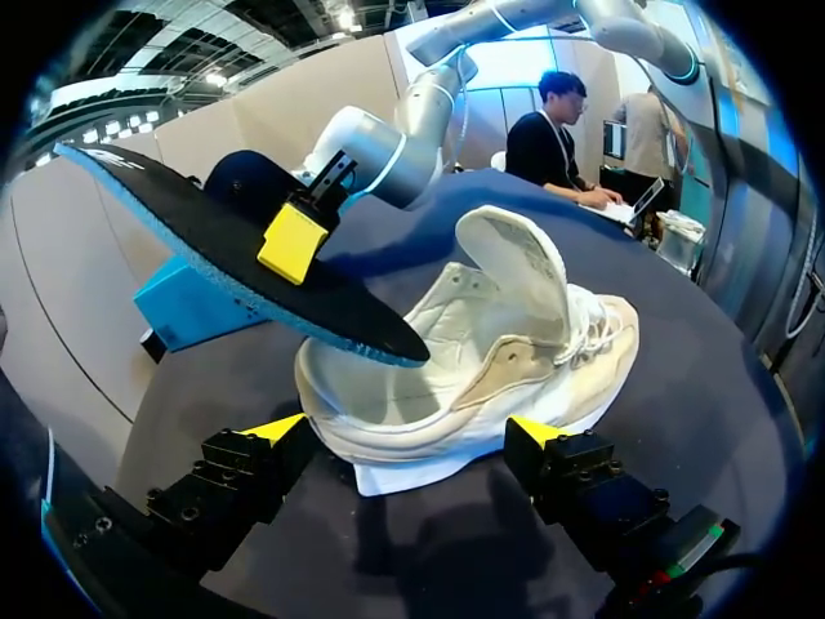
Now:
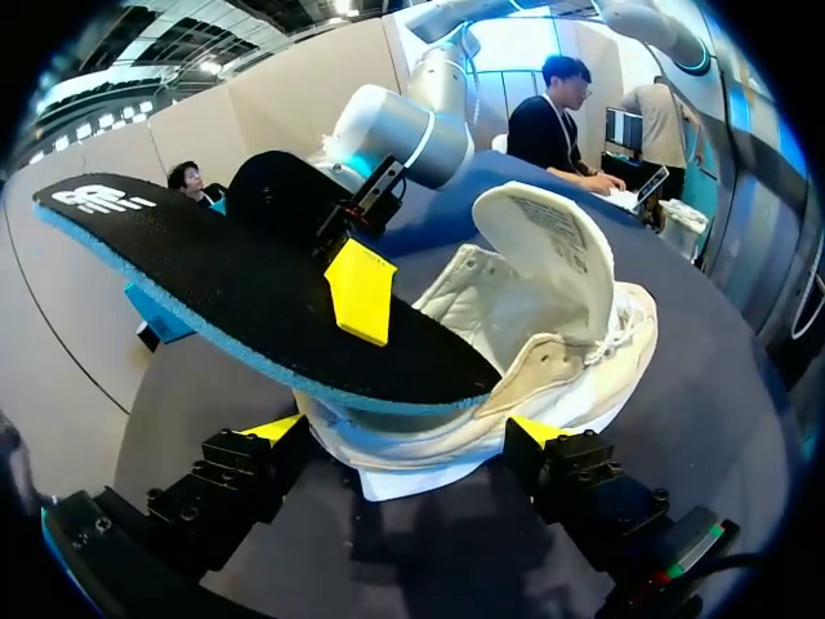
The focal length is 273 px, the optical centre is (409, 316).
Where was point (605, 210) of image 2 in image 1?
[596, 225]
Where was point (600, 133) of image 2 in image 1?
[598, 147]
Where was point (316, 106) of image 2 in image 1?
[319, 123]
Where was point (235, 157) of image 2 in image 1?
hidden
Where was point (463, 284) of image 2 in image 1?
[450, 298]
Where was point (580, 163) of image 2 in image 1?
[578, 178]
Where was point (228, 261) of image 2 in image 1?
moved
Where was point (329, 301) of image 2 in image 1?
moved
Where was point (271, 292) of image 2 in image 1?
moved
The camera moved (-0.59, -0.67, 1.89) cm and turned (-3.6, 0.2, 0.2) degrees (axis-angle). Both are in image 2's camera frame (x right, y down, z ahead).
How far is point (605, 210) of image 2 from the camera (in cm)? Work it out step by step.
In image 1: (596, 225)
Lens distortion: too large to triangulate
Depth by eye: about 40.5 cm
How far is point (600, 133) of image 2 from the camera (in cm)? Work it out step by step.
In image 1: (598, 147)
Lens distortion: too large to triangulate
Depth by eye: about 158.1 cm
